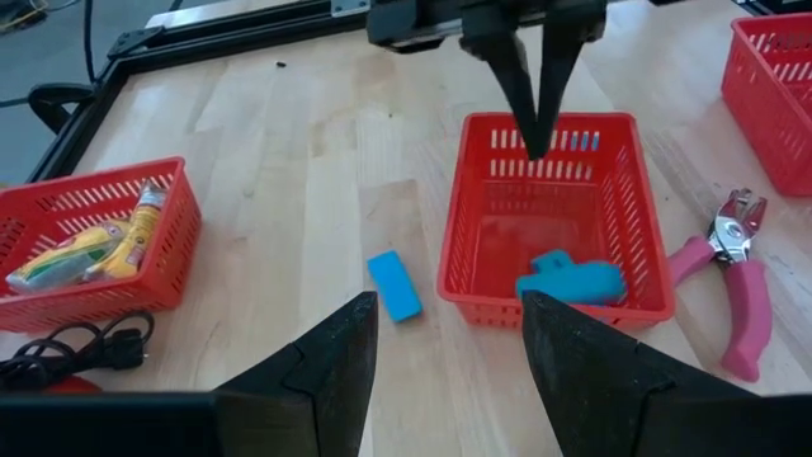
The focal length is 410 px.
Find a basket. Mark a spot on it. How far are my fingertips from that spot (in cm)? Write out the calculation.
Where the fingertips would meet: at (447, 305), depth: about 11.0 cm
Basket: at (565, 202), depth: about 30.7 cm
Ahead = object depth - fingertip depth = 30.7 - 11.0 = 19.7 cm
Right of the fingertips: about 10.7 cm
Down from the fingertips: about -4.3 cm
Distance = sqrt(ahead^2 + right^2 + down^2) = sqrt(19.7^2 + 10.7^2 + (-4.3)^2) = 22.8 cm
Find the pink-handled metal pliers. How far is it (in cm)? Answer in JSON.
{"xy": [737, 221], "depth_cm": 26.5}
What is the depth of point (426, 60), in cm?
46.0
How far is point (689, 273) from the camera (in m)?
0.253
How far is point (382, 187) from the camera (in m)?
0.347
